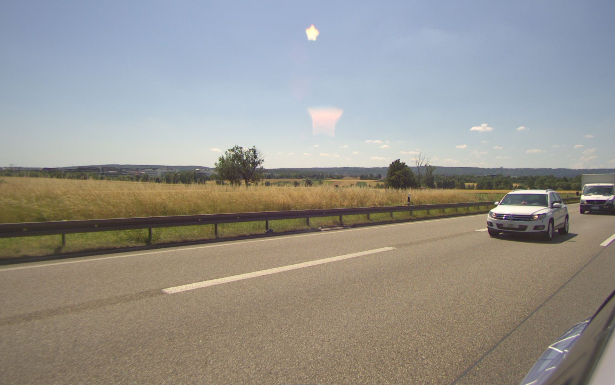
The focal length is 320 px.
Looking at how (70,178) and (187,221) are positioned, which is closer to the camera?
(187,221)

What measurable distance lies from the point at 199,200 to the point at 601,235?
1483 cm

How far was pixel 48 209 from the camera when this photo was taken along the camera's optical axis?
33.3 ft

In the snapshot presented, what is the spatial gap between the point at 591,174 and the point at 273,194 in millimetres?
26023

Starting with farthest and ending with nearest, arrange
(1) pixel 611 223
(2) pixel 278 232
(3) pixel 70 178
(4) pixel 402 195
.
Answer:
(4) pixel 402 195 > (1) pixel 611 223 > (3) pixel 70 178 > (2) pixel 278 232

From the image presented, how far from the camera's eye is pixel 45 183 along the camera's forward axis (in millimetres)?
11755

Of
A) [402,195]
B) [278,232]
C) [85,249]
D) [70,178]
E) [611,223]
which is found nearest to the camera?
[85,249]

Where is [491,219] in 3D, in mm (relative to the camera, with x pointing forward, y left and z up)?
(11231, -6643, -1033)

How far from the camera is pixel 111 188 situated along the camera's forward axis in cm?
1214

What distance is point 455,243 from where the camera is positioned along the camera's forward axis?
30.6 ft

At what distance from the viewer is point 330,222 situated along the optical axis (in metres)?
13.8

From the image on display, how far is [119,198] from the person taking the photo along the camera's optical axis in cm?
1219

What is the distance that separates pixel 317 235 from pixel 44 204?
922cm

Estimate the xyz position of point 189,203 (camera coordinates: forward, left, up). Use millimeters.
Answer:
(12978, 4665, -564)

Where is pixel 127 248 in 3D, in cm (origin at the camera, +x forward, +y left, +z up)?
(810, 449, -146)

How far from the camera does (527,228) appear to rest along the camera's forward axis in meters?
10.1

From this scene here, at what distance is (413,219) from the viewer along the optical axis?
1688cm

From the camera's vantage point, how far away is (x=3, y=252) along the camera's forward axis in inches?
269

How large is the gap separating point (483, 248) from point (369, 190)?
1573 cm

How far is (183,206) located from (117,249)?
4.88 meters

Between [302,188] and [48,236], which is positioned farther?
[302,188]

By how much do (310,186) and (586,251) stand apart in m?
13.5

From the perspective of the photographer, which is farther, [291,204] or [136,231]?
[291,204]
